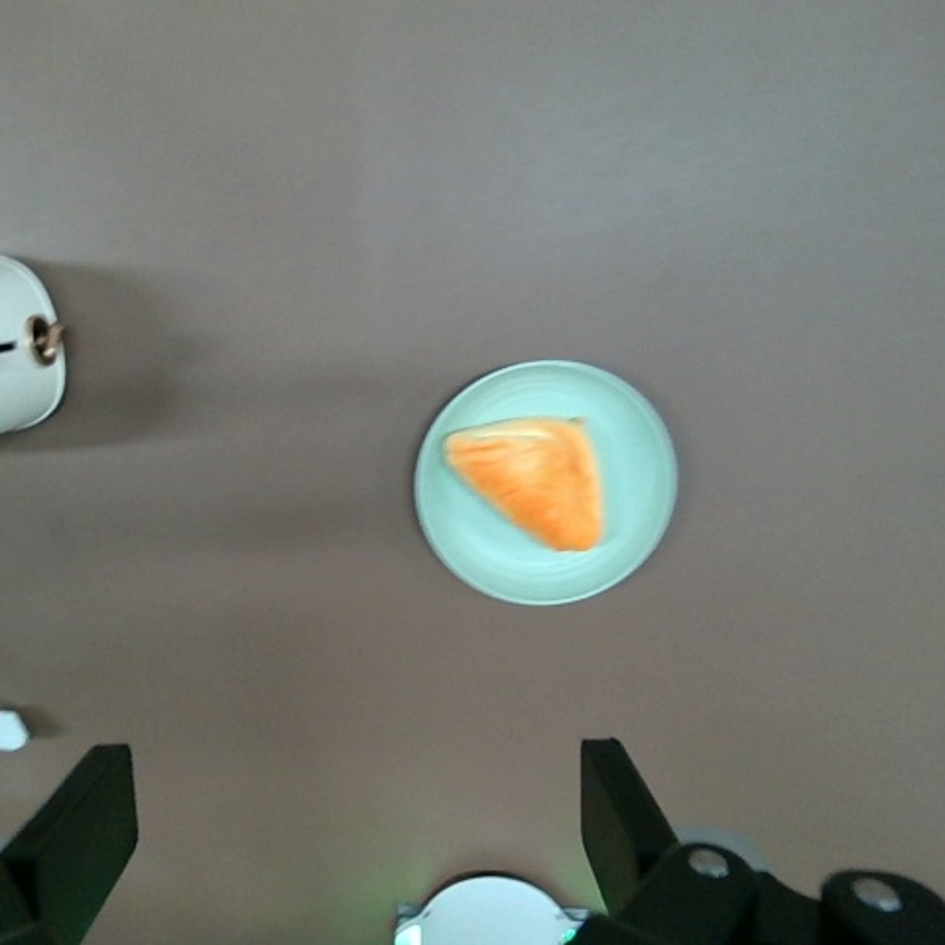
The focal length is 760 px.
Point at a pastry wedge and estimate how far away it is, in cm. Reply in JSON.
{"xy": [526, 481], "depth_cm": 57.2}
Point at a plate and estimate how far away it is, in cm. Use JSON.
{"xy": [638, 534], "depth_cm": 61.1}
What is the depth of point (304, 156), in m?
0.564
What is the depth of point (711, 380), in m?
0.587
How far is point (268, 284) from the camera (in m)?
0.590
